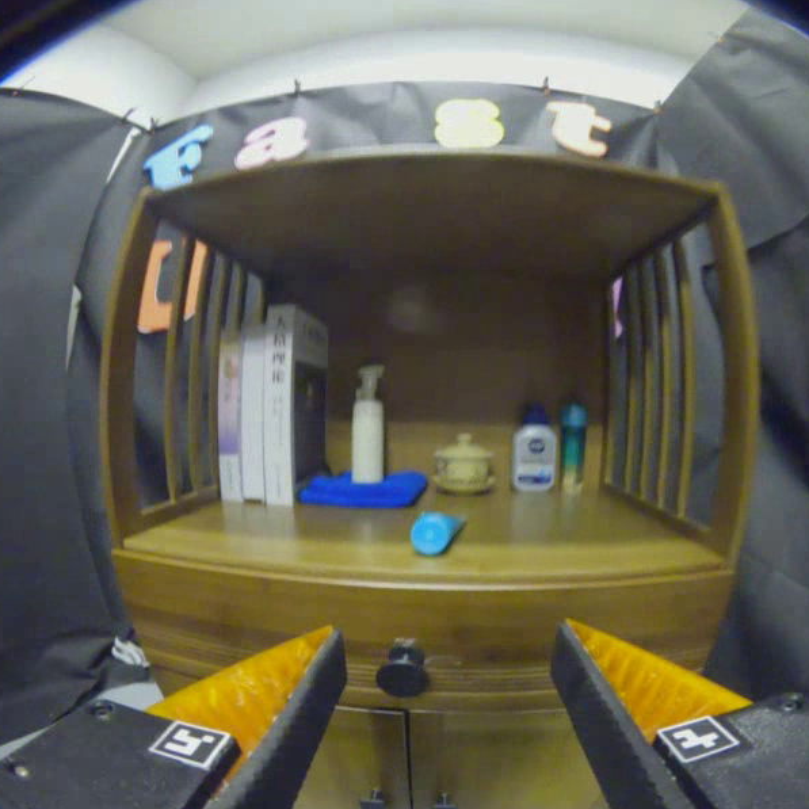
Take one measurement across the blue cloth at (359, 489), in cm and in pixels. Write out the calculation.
True size ≈ 13.3 cm
Opposite edges: (302, 489), (423, 489)
Size in pixels = 423 − 302 = 121 px
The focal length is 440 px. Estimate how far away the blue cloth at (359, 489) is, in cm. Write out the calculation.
Distance = focal length × true size ÷ size in pixels = 440 × 13.3 ÷ 121 = 48.4 cm
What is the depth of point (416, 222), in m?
0.427
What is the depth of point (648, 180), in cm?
29.0
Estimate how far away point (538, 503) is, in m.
0.479
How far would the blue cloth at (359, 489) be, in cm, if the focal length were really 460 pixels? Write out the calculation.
Distance = focal length × true size ÷ size in pixels = 460 × 13.3 ÷ 121 = 50.6 cm
